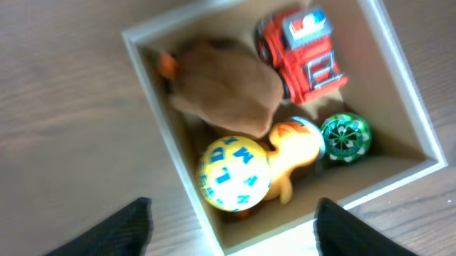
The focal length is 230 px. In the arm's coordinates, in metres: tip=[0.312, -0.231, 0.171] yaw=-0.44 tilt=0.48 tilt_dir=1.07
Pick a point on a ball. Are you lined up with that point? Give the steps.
Ball: pixel (233, 168)
Going straight down, the gripper lands at: (225, 173)
Gap right in the image ≈ 0.005 m
Gap up in the image ≈ 0.005 m
Image right, in the arm's axes = (cos(yaw), sin(yaw)) = (cos(-0.44), sin(-0.44)) = (0.905, -0.426)
Image up, in the arm's axes = (-sin(yaw), cos(yaw)) = (0.426, 0.905)
Move = gap right × image right + gap up × image up = 0.005 × (0.905, -0.426) + 0.005 × (0.426, 0.905) = (0.007, 0.002) m
Target = tip + move = (0.312, -0.231) + (0.007, 0.002) = (0.319, -0.229) m
Distance to move = √(0.007² + 0.002²) = 0.007 m
Lined up (within 0.02 m)? 0.007 < 0.02, so yes
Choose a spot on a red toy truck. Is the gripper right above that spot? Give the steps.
Red toy truck: pixel (293, 45)
Going straight down, the gripper lands at: (225, 173)
Gap right in the image ≈ 0.061 m
Gap up in the image ≈ 0.112 m
Image right, in the arm's axes = (cos(yaw), sin(yaw)) = (cos(-0.44), sin(-0.44)) = (0.905, -0.426)
Image up, in the arm's axes = (-sin(yaw), cos(yaw)) = (0.426, 0.905)
Move = gap right × image right + gap up × image up = 0.061 × (0.905, -0.426) + 0.112 × (0.426, 0.905) = (0.103, 0.075) m
Target = tip + move = (0.312, -0.231) + (0.103, 0.075) = (0.415, -0.156) m
Distance to move = √(0.103² + 0.075²) = 0.127 m
Lined up (within 0.02 m)? 0.127 ≥ 0.02, so no
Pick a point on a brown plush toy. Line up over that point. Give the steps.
Brown plush toy: pixel (226, 88)
Going straight down, the gripper lands at: (225, 173)
Gap right in the image ≈ 0.000 m
Gap up in the image ≈ 0.070 m
Image right, in the arm's axes = (cos(yaw), sin(yaw)) = (cos(-0.44), sin(-0.44)) = (0.905, -0.426)
Image up, in the arm's axes = (-sin(yaw), cos(yaw)) = (0.426, 0.905)
Move = gap right × image right + gap up × image up = 0.000 × (0.905, -0.426) + 0.070 × (0.426, 0.905) = (0.030, 0.063) m
Target = tip + move = (0.312, -0.231) + (0.030, 0.063) = (0.342, -0.168) m
Distance to move = √(0.030² + 0.063²) = 0.070 m
Lined up before moving (within 0.02 m)? 0.070 ≥ 0.02, so no
